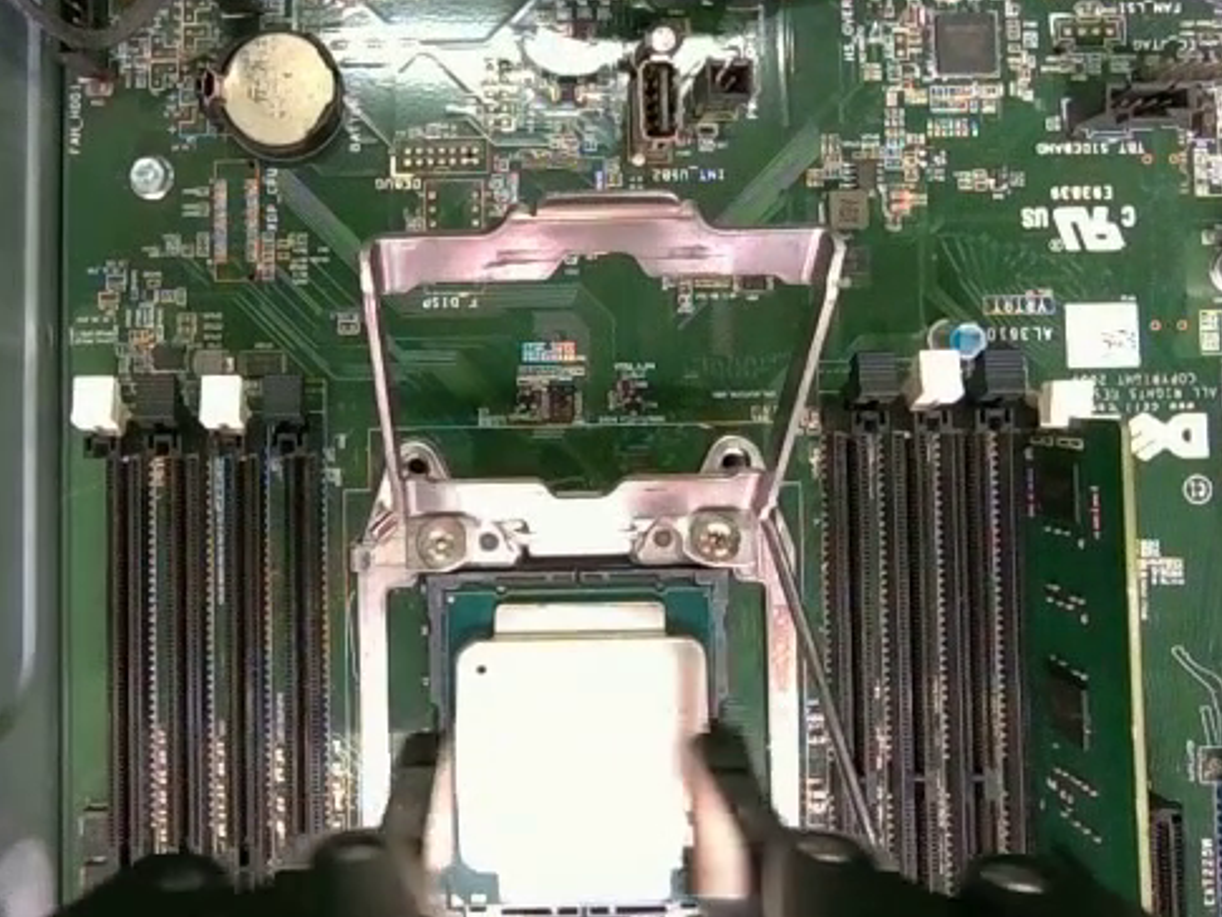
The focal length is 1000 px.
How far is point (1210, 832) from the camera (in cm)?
17.3
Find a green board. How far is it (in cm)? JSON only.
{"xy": [1069, 240], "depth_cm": 17.6}
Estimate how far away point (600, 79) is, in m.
0.179
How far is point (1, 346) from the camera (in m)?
0.163
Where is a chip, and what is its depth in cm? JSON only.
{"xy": [963, 34], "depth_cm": 17.8}
